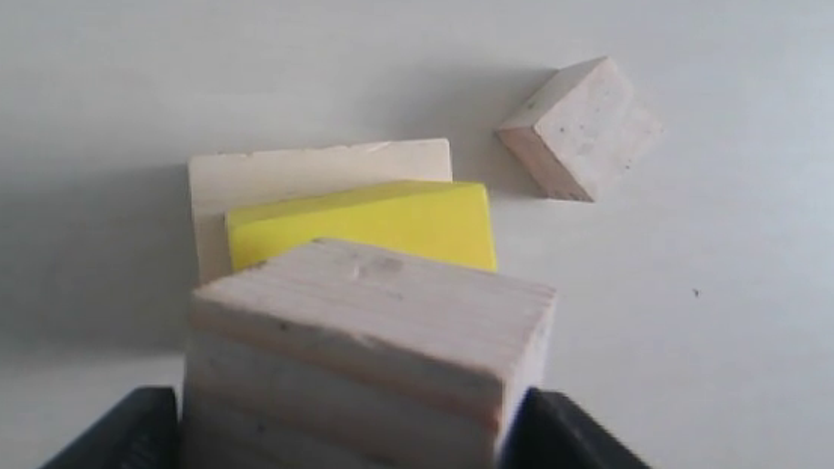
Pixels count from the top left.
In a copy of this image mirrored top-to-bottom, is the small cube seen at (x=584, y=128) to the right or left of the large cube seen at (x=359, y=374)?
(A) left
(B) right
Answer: (B)
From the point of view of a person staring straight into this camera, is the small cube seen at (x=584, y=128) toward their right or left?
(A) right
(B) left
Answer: (B)
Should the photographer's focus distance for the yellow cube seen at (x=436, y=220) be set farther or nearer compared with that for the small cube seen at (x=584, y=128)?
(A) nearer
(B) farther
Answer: (A)
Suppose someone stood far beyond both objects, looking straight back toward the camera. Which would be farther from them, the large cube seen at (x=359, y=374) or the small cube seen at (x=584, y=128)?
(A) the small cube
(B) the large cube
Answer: (B)
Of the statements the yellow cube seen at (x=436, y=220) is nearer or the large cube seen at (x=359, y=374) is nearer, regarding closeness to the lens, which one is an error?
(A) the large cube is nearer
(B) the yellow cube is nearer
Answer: (B)
